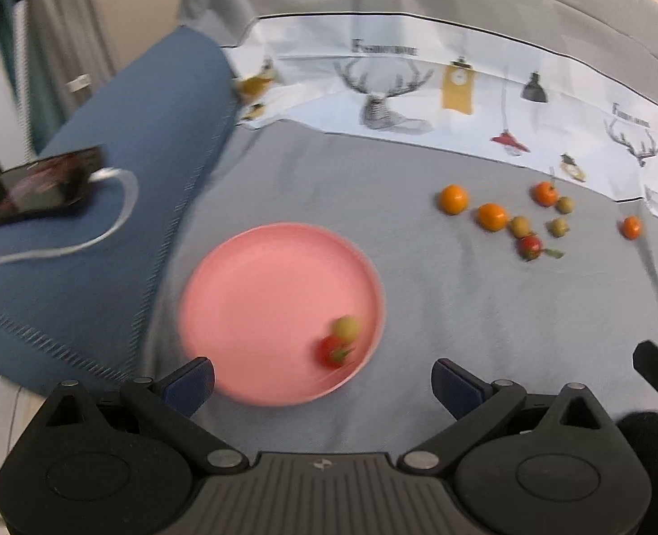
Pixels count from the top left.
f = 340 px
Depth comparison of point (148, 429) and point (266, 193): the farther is point (266, 193).
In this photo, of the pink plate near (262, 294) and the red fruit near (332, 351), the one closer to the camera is the red fruit.
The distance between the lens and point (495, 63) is 0.51 meters.
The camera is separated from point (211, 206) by 0.40 meters.
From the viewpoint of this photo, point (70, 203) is 0.21 meters away.
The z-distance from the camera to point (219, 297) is 0.34 meters.
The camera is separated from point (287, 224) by 0.38 meters.
